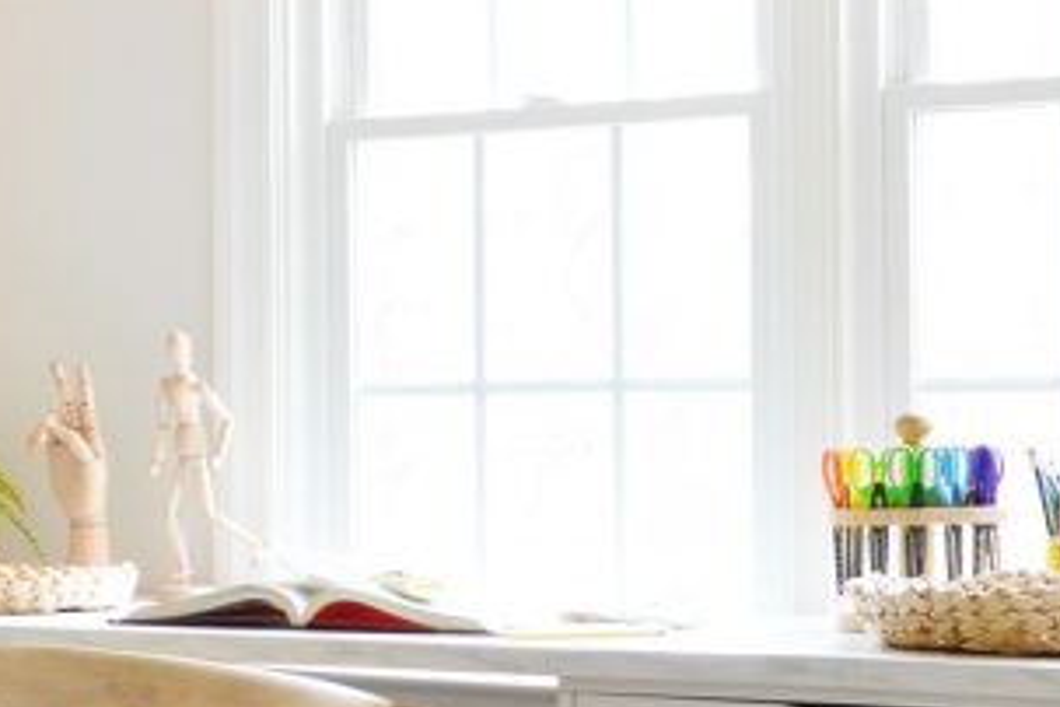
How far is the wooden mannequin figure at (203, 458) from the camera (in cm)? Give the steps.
Edge pixels: (172, 333), (220, 582)
Physical size: about 32.2 cm
Size in the image = sqrt((220 - 172)^2 + (582 - 333)^2) = 254 px
Focal length: about 3220 px
Distance from the camera = focal length * physical size / size in the image = 3220 * 32.2 / 254 = 408.2 cm
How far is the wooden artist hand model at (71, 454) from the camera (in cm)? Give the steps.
Edge pixels: (54, 368), (99, 567)
Physical size: about 25.9 cm
Size in the image = sqrt((99 - 54)^2 + (567 - 368)^2) = 204 px
Distance from the camera = focal length * physical size / size in the image = 3220 * 25.9 / 204 = 408.8 cm
